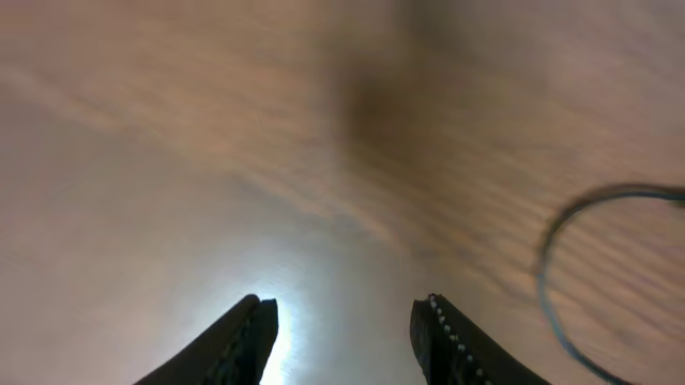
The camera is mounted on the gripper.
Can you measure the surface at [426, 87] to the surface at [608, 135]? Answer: 5.4 inches.
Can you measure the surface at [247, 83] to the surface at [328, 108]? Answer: 2.3 inches.
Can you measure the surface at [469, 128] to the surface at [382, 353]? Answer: 6.8 inches.
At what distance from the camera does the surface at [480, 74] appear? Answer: 9.8 inches.
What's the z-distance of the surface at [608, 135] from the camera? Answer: 9.9 inches.
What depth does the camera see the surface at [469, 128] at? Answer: 9.8 inches.
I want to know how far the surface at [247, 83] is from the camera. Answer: 9.6 inches.
